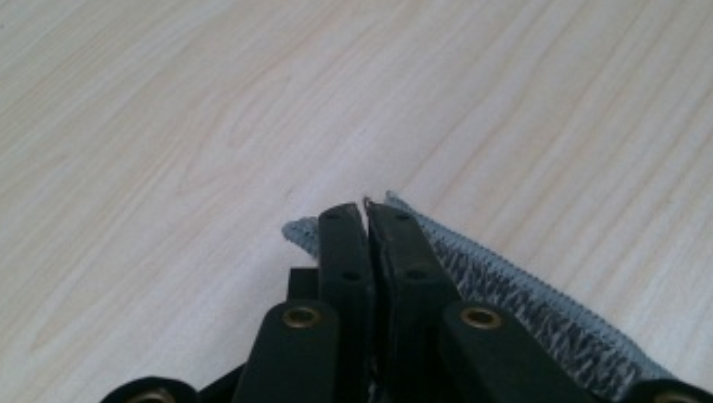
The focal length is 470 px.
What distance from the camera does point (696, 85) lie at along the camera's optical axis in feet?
0.57

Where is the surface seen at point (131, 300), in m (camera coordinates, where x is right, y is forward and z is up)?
(-0.079, 0.158, -0.034)

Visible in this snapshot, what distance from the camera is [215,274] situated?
15.9cm

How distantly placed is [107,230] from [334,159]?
8.9 centimetres

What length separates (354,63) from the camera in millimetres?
190

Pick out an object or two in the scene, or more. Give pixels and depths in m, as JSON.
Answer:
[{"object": "towel", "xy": [534, 297], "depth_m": 0.126}]

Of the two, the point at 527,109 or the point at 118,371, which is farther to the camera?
the point at 527,109

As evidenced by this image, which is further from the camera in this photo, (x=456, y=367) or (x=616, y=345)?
(x=616, y=345)

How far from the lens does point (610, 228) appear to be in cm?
15.6

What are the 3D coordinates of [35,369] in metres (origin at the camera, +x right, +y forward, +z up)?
(-0.110, 0.150, -0.057)

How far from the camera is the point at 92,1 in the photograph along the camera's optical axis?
0.714ft

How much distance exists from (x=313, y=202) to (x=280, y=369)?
0.355ft

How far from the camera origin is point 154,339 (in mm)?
152

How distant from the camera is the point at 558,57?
0.601ft

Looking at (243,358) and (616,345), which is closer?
(616,345)

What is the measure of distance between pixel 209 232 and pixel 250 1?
0.11m

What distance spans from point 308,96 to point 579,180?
0.10m

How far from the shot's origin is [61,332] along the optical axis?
0.508ft
